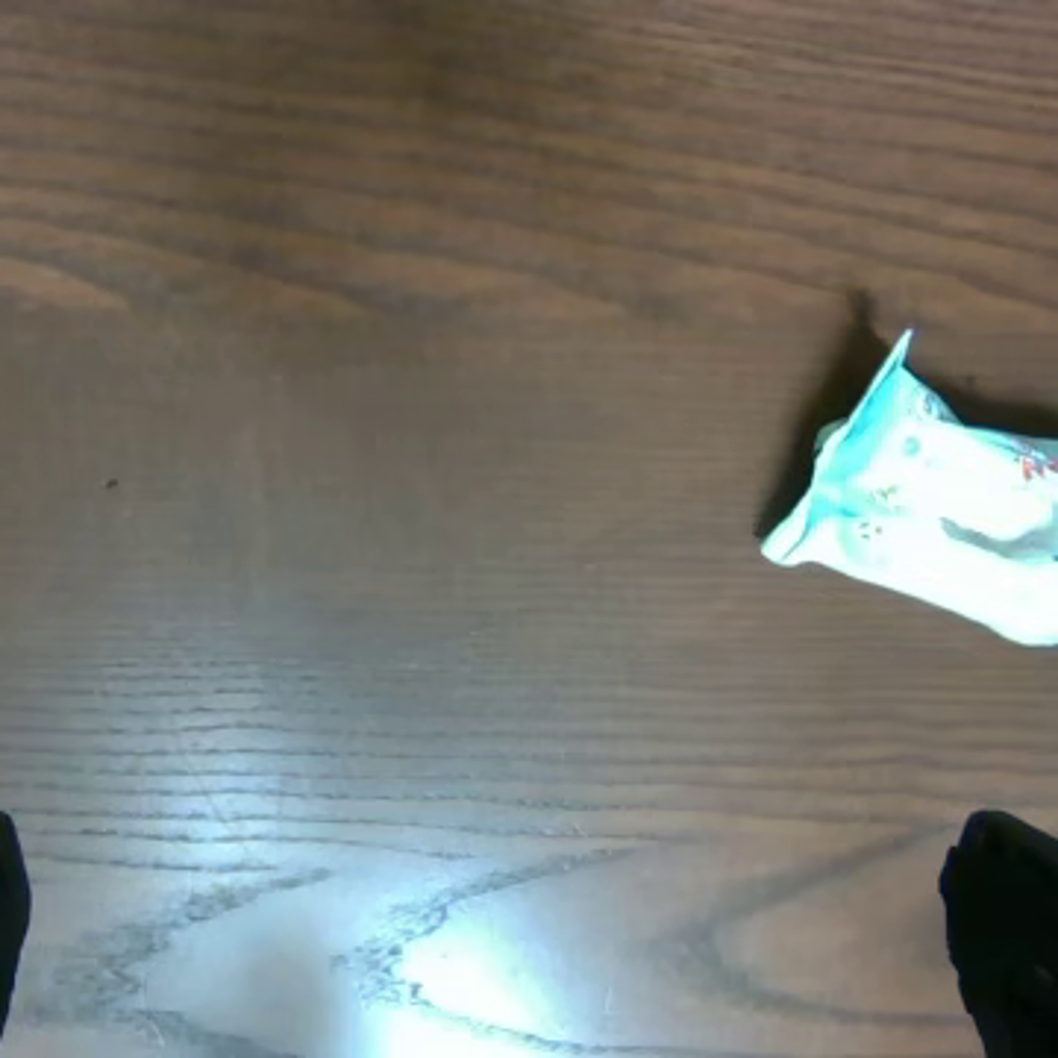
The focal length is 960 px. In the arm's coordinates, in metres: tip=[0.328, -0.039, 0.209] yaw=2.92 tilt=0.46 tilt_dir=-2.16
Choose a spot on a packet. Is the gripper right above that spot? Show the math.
Packet: at (956, 512)
Going straight down, the gripper lands at: (354, 616)
Offset right in the image ≈ 0.190 m
Offset up in the image ≈ 0.037 m
Image right, in the arm's axes = (cos(yaw), sin(yaw)) = (cos(2.92), sin(2.92)) = (-0.976, 0.220)
Image up, in the arm's axes = (-sin(yaw), cos(yaw)) = (-0.220, -0.976)
Move = offset right * image right + offset up * image up = 0.190 * (-0.976, 0.220) + 0.037 * (-0.220, -0.976) = (-0.194, 0.006) m
New position = tip + move = (0.328, -0.039) + (-0.194, 0.006) = (0.134, -0.033) m
Length of the move = sqrt((-0.194)^2 + 0.006^2) = 0.194 m
Lined up (within 0.02 m)? 0.194 >= 0.02, so no
